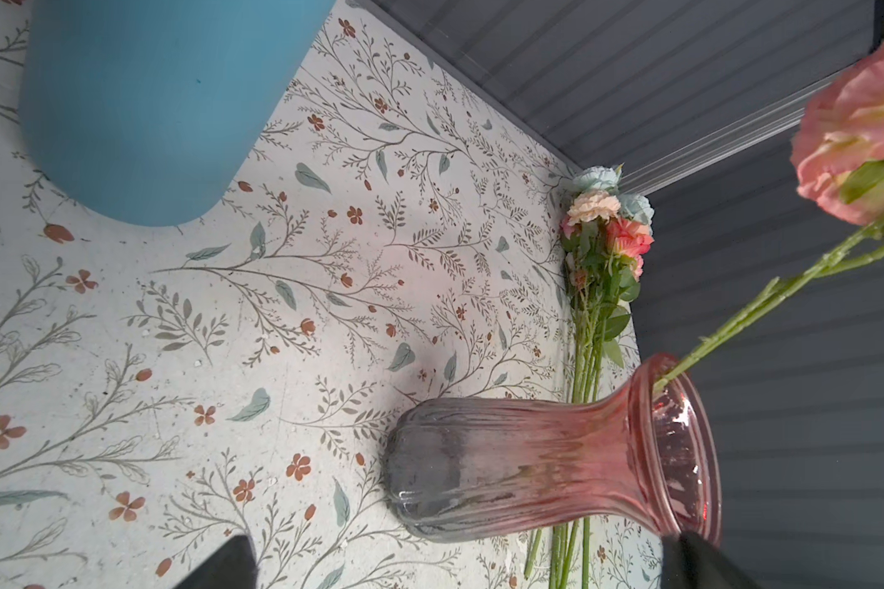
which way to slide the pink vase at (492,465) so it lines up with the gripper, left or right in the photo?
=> Left
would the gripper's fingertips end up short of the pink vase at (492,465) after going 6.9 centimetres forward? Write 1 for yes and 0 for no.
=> 1
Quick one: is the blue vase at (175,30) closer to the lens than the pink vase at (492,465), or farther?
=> Closer
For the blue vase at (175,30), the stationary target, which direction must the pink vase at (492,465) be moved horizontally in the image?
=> Left
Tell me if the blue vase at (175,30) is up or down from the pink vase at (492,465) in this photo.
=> Up
